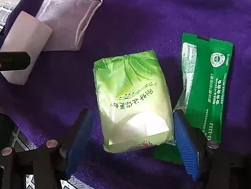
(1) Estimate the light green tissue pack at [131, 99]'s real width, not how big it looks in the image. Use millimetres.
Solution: About 56 mm across.
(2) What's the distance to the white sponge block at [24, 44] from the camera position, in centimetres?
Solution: About 15.0 cm.
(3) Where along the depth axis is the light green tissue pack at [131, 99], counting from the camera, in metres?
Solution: Roughly 0.117 m.
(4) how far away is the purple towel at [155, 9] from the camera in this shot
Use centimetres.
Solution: That's 17.8 cm.
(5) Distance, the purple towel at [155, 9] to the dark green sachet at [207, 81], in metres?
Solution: My estimate is 0.100 m.
